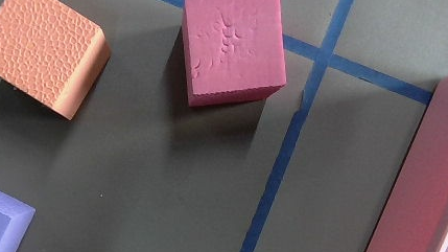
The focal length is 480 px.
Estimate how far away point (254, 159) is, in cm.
36.7
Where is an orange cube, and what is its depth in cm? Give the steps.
Location: (39, 44)
Edges: (20, 88), (69, 7)
Size in the image = √((69 − 20)² + (88 − 7)²) = 95 px
Real size ≈ 5.9 cm
Distance = focal length × real size ÷ size in the image = 480 × 5.9 ÷ 95 = 29.8 cm
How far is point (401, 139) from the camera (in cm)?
36.9
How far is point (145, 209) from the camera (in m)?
0.368
